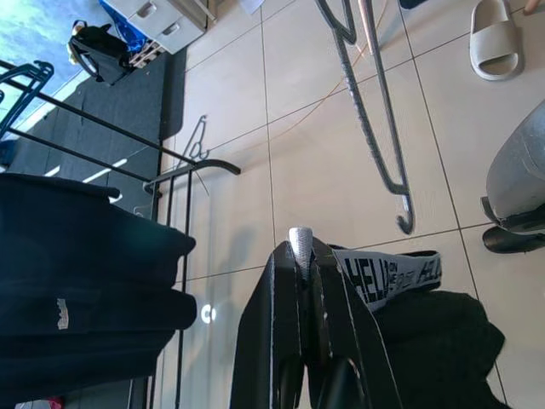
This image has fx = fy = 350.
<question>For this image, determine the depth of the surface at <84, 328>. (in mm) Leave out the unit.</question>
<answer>750</answer>
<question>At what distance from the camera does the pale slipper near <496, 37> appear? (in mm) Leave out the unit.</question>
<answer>868</answer>
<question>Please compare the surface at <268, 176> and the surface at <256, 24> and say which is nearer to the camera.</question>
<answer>surface at <268, 176></answer>
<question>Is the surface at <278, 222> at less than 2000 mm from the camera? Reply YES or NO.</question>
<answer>YES.</answer>
